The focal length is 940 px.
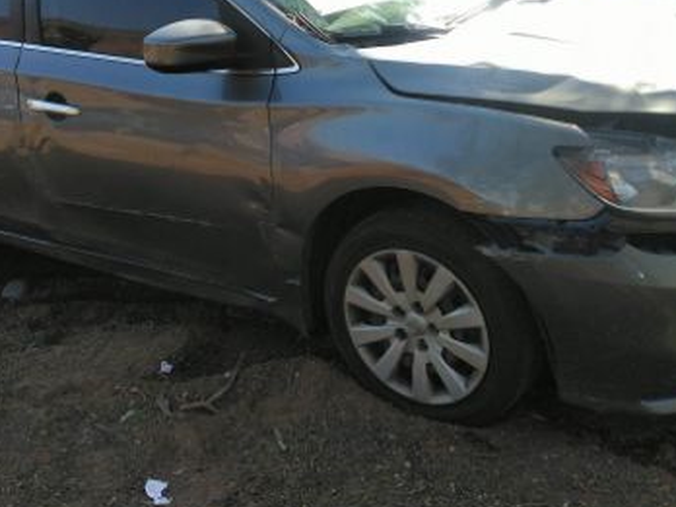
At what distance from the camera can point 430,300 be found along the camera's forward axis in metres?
2.87

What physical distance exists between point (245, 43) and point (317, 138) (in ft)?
1.41

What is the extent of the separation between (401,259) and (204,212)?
0.78 metres

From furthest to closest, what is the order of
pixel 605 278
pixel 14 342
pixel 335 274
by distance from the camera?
pixel 14 342
pixel 335 274
pixel 605 278

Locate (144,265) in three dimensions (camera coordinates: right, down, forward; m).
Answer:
(-0.73, 0.04, 3.56)

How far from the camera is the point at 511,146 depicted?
260cm

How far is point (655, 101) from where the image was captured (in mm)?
2561

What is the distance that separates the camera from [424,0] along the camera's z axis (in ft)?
11.2

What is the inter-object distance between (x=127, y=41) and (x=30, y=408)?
4.47 ft

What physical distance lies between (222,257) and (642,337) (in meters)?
1.43

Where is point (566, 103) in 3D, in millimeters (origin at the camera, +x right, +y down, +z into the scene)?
(625, -411, 2597)

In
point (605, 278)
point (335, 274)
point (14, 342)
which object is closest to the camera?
point (605, 278)

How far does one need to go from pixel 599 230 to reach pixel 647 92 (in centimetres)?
42

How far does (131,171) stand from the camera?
3384 mm

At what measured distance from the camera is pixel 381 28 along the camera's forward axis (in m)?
3.11

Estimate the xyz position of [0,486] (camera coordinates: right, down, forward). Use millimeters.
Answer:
(-1058, 729, 2972)

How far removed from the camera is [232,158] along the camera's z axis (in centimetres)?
310

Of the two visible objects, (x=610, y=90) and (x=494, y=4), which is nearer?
(x=610, y=90)

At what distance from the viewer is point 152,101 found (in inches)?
127

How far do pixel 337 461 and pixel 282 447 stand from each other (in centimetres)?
20

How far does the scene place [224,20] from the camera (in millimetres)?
3084

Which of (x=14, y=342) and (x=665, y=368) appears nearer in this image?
(x=665, y=368)

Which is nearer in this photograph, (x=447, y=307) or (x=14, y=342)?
(x=447, y=307)
